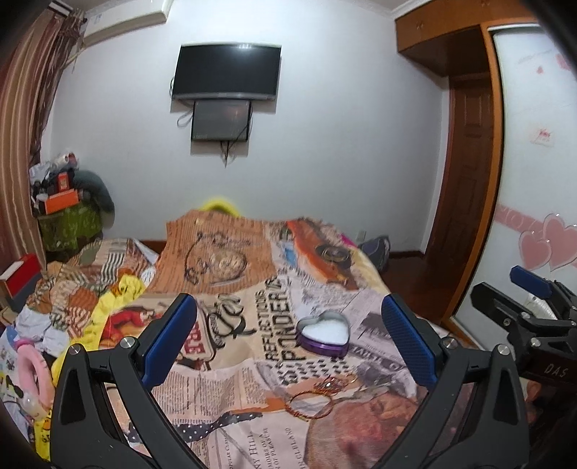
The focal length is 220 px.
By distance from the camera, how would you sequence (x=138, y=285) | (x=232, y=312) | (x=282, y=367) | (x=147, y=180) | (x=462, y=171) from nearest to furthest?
1. (x=282, y=367)
2. (x=232, y=312)
3. (x=138, y=285)
4. (x=147, y=180)
5. (x=462, y=171)

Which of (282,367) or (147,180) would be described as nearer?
(282,367)

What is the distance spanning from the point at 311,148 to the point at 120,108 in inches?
59.70

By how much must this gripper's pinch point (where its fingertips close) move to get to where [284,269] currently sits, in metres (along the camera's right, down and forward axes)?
(-0.013, 0.080, 0.550)

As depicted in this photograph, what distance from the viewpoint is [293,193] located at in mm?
1646

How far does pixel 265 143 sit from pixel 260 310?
130.1 centimetres

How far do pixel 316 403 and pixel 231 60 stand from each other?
169.9 cm

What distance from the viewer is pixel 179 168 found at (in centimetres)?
138.5

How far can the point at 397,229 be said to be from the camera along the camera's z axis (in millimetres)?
2002

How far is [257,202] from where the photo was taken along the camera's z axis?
1609 millimetres

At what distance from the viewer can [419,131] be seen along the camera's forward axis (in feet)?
5.468

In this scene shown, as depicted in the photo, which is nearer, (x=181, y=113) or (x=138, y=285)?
(x=138, y=285)

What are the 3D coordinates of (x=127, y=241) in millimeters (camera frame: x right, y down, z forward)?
(-815, 47, 904)

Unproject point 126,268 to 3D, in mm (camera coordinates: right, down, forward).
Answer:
(-739, 164, 804)

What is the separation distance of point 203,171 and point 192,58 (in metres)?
0.842

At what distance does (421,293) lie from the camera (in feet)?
5.127

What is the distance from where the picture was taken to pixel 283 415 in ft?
0.690

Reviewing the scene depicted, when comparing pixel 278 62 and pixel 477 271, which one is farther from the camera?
pixel 278 62

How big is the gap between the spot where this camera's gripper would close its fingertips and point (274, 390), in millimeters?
227

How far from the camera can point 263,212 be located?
164.8cm

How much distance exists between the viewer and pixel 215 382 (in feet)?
0.879

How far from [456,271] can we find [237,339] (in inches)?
82.81

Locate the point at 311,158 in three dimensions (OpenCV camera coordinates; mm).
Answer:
(163, -543, 1574)

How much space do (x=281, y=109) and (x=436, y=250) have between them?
77.06 inches

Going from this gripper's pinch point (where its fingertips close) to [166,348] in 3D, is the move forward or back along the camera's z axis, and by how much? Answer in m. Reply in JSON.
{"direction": "back", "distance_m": 0.058}

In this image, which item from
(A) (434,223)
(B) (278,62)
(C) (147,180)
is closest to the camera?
(B) (278,62)

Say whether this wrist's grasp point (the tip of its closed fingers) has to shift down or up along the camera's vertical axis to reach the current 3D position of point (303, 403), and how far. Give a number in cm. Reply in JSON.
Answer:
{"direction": "down", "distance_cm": 19.3}
